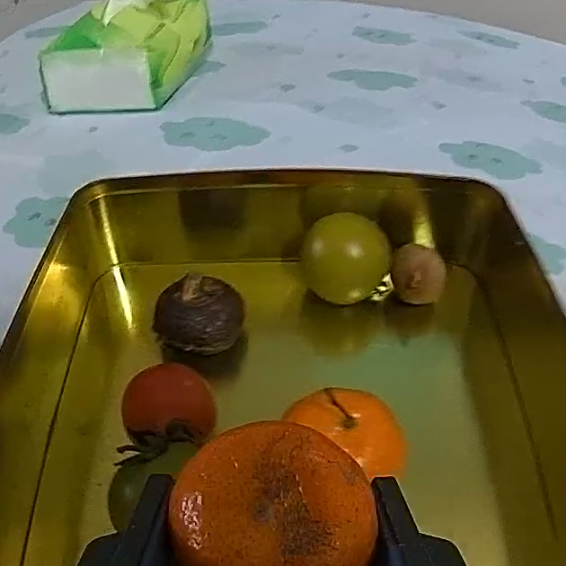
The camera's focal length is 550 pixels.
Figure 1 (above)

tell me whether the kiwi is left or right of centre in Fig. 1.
right

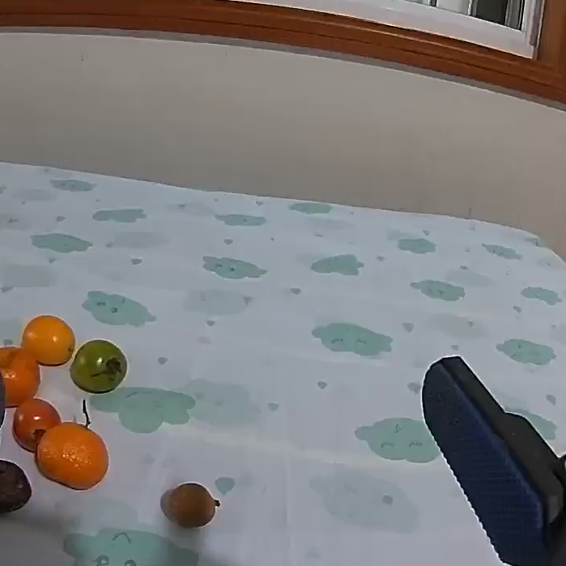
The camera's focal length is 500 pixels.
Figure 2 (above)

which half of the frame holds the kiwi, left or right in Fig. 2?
left

